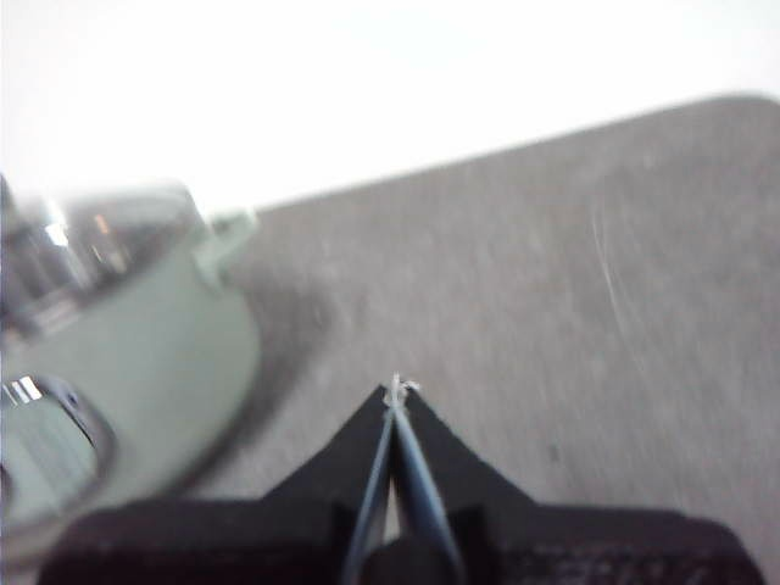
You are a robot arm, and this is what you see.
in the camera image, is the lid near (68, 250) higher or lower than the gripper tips Higher
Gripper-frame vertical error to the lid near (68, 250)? Down by 5.5 cm
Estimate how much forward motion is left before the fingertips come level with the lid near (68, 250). Approximately 30.2 cm
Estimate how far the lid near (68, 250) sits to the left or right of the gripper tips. Left by 26.0 cm
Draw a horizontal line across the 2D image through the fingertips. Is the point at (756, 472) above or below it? Below
